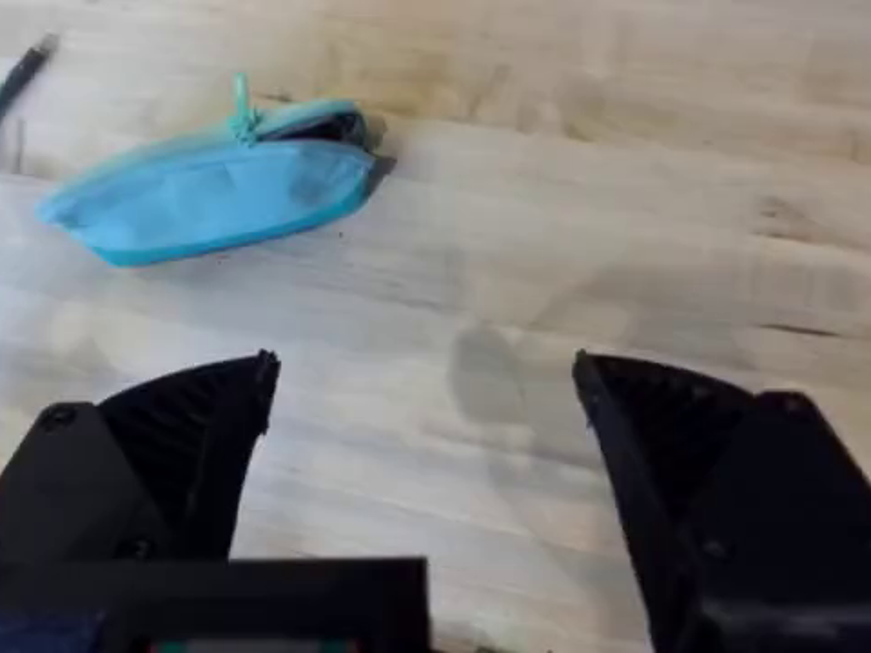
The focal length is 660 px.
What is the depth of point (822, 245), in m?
0.446
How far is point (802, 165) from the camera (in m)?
0.448
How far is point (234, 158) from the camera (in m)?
0.413
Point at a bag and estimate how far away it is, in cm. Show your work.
Position in the image: (227, 187)
Edge pixels: (39, 210), (365, 129)
Size in pixels = √((365 − 39)² + (210 − 129)²) = 336 px
Physical size ≈ 22.5 cm
Depth = focal length × physical size / size in pixels = 660 × 22.5 / 336 = 44.2 cm
